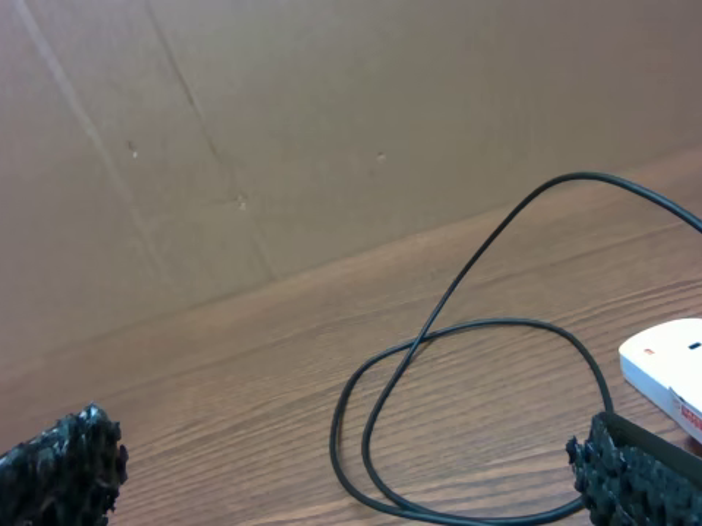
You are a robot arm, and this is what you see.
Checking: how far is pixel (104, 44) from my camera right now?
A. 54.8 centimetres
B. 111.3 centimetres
A
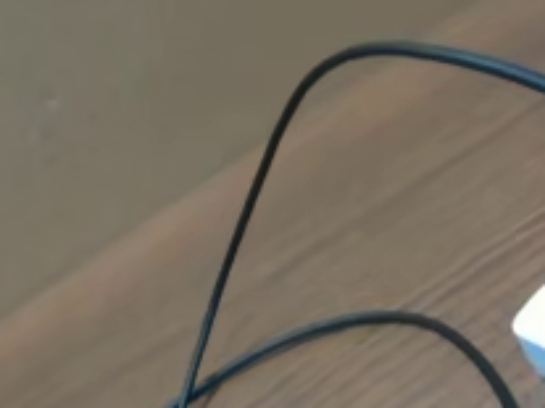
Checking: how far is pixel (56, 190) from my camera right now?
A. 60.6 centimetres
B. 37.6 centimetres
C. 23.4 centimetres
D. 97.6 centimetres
A
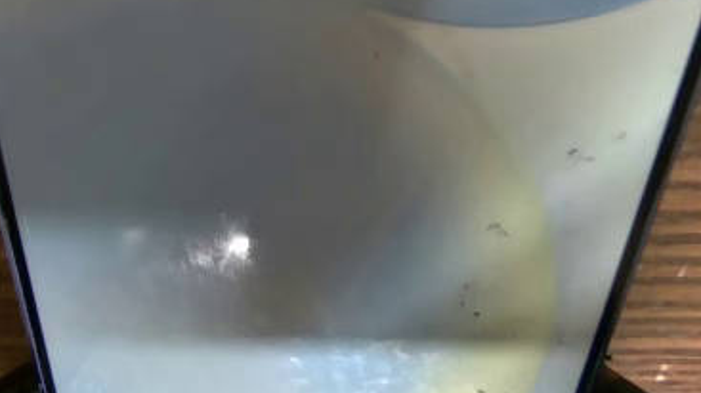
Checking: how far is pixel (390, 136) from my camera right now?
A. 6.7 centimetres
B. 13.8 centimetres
A
